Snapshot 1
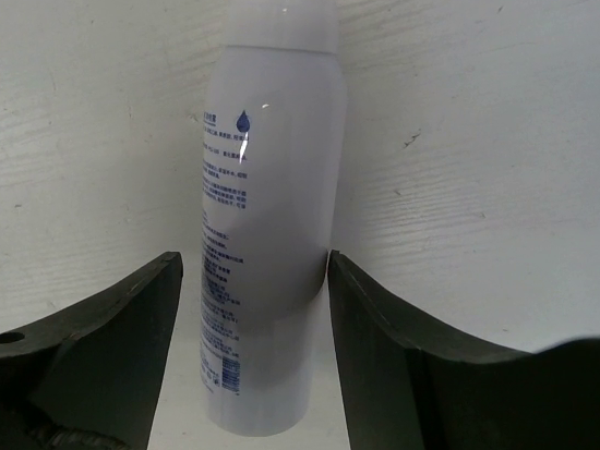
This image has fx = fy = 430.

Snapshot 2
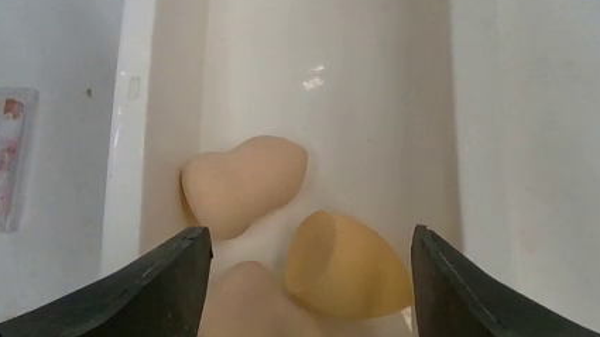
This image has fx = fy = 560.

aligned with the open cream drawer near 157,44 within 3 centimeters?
No.
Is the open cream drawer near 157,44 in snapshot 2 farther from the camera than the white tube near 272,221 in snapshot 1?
Yes.
